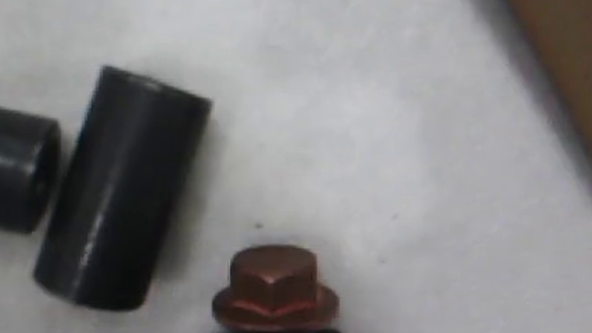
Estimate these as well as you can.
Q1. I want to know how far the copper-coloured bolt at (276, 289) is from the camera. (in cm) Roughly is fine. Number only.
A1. 10

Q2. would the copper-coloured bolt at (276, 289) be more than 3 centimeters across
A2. no

